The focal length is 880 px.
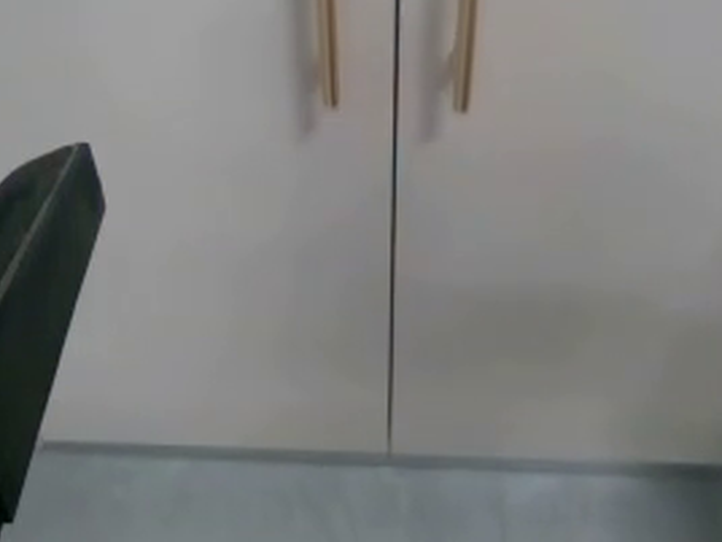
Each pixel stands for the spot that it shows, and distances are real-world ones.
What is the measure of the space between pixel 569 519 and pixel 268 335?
41.7cm

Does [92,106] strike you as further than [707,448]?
No

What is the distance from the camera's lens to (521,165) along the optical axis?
2.008 ft

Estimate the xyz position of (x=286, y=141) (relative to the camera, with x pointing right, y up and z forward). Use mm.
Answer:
(-52, 90, 606)

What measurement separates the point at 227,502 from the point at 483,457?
0.939 feet

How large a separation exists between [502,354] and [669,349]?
0.142m

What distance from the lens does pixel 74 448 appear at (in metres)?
1.009

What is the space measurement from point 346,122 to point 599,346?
1.043ft

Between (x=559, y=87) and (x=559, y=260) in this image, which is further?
(x=559, y=260)

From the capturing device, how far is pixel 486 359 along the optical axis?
2.564 ft

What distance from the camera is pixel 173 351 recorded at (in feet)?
2.577

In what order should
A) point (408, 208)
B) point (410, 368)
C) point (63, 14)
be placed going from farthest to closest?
1. point (410, 368)
2. point (408, 208)
3. point (63, 14)

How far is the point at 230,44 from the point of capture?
0.547m

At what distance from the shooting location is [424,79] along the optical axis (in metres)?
0.563

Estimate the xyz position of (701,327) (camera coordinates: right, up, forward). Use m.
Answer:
(0.283, -0.047, 0.733)

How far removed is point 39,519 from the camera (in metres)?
0.964

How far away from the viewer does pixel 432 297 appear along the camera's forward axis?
0.722 m

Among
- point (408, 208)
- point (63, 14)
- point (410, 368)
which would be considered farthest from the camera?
point (410, 368)

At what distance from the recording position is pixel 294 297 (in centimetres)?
72.8

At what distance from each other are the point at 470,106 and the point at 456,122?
41 millimetres

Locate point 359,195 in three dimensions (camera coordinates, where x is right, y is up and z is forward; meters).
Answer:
(-0.001, 0.055, 0.640)

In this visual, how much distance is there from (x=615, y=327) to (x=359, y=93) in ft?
1.038

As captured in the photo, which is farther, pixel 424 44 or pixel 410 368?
pixel 410 368
